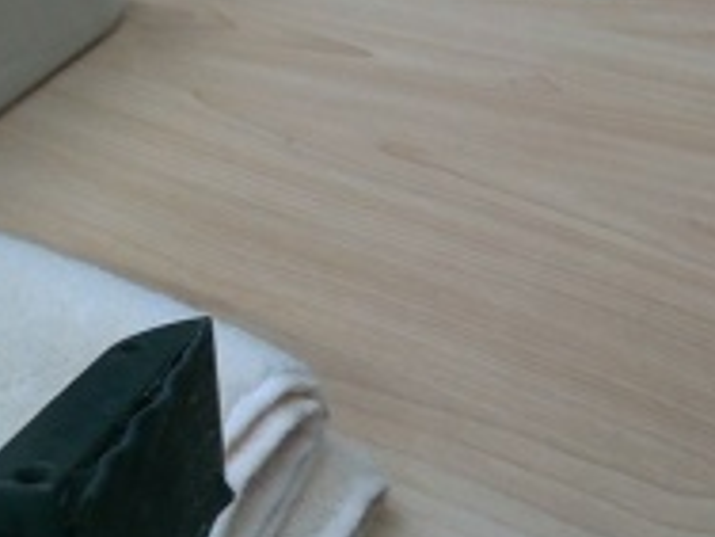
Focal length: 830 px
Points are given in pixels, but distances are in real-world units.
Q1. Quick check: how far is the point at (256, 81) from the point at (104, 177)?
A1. Approx. 7.5 centimeters

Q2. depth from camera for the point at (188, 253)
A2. Approx. 28.4 centimeters

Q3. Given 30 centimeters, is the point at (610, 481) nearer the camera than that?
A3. Yes

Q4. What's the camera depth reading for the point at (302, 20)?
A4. Approx. 38.1 centimeters

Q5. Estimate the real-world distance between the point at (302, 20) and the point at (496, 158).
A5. Approx. 13.4 centimeters

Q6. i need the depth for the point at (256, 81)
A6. Approx. 35.1 centimeters

